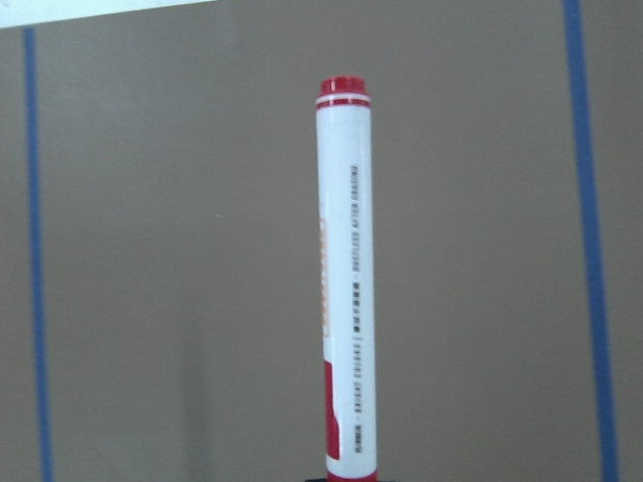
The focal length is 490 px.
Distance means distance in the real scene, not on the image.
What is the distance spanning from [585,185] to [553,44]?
9.3 cm

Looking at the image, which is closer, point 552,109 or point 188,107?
point 552,109

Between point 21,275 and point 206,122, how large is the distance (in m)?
0.19

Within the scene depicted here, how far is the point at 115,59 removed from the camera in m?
0.38

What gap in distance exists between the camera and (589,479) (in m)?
0.31

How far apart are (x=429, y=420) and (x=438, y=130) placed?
0.634ft

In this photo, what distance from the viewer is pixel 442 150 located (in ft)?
1.08

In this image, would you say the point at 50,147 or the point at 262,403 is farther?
the point at 50,147

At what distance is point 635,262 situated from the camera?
0.31m

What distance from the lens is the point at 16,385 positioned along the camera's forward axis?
0.39m

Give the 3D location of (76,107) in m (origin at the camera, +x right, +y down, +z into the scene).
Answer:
(-0.190, -0.104, 0.380)

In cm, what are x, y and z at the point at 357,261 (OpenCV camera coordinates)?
(0.9, 0.5, 12.2)

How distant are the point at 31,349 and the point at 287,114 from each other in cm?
27.2

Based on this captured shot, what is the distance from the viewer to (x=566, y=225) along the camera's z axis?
0.31 metres

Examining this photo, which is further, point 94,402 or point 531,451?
point 94,402

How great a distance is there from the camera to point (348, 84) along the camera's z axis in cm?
12.1

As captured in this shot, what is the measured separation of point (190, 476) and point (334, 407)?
11.21 inches

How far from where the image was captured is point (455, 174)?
1.073 ft

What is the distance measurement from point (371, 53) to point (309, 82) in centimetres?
4.7

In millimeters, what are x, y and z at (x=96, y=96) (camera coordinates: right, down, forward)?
(-173, -111, 377)

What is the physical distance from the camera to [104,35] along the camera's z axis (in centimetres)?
37.7
